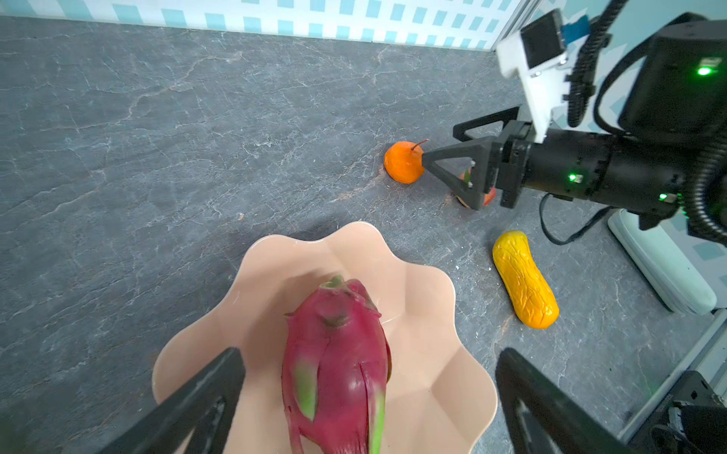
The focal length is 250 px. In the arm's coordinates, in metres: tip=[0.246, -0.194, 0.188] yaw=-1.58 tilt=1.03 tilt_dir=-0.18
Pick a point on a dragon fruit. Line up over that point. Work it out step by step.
Dragon fruit: at (337, 360)
Going straight down, the gripper lands at: (327, 373)
Gap right in the image ≈ 0.006 m
Gap up in the image ≈ 0.008 m
Image right, in the arm's axes = (cos(yaw), sin(yaw)) = (cos(-1.58), sin(-1.58)) = (-0.009, -1.000)
Image up, in the arm's axes = (-sin(yaw), cos(yaw)) = (1.000, -0.009)
Move = gap right · image right + gap up · image up = 0.006 · (-0.009, -1.000) + 0.008 · (1.000, -0.009) = (0.008, -0.006) m
Target = tip + move = (0.246, -0.194) + (0.008, -0.006) = (0.254, -0.200) m
Length of the move = √(0.008² + (-0.006)²) = 0.010 m
Lined up before moving (within 0.02 m)? 0.010 < 0.02, so yes
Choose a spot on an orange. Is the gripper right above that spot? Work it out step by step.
Orange: at (402, 158)
Going straight down, the gripper lands at: (327, 373)
Gap right in the image ≈ 0.094 m
Gap up in the image ≈ 0.246 m
Image right, in the arm's axes = (cos(yaw), sin(yaw)) = (cos(-1.58), sin(-1.58)) = (-0.009, -1.000)
Image up, in the arm's axes = (-sin(yaw), cos(yaw)) = (1.000, -0.009)
Move = gap right · image right + gap up · image up = 0.094 · (-0.009, -1.000) + 0.246 · (1.000, -0.009) = (0.245, -0.096) m
Target = tip + move = (0.246, -0.194) + (0.245, -0.096) = (0.491, -0.290) m
Length of the move = √(0.245² + (-0.096)²) = 0.263 m
Lined up (within 0.02 m)? 0.263 ≥ 0.02, so no
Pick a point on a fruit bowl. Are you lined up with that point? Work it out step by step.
Fruit bowl: at (440, 388)
Going straight down, the gripper lands at: (327, 373)
Gap right in the image ≈ 0.114 m
Gap up in the image ≈ -0.010 m
Image right, in the arm's axes = (cos(yaw), sin(yaw)) = (cos(-1.58), sin(-1.58)) = (-0.009, -1.000)
Image up, in the arm's axes = (-sin(yaw), cos(yaw)) = (1.000, -0.009)
Move = gap right · image right + gap up · image up = 0.114 · (-0.009, -1.000) + (-0.010) · (1.000, -0.009) = (-0.011, -0.114) m
Target = tip + move = (0.246, -0.194) + (-0.011, -0.114) = (0.235, -0.308) m
Length of the move = √((-0.011)² + (-0.114)²) = 0.115 m
Lined up (within 0.02 m)? 0.115 ≥ 0.02, so no
